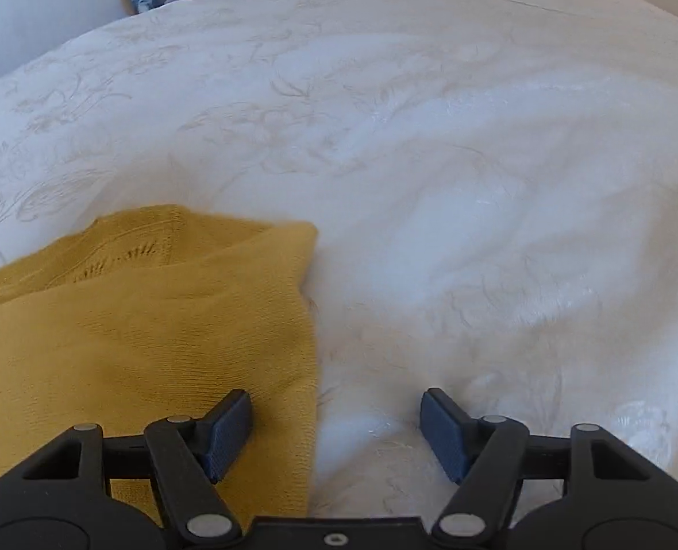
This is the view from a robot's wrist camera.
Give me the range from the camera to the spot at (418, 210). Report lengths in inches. Its depth is about 8.0 inches.
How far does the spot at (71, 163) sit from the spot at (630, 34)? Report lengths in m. Approximately 0.633 meters.
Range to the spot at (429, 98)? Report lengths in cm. The spot at (429, 98) sits about 26.8 centimeters away.
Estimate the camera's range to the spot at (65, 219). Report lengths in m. 0.217 meters or so.
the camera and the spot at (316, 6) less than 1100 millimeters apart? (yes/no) Yes
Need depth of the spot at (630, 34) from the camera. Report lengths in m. Roughly 0.399 meters.
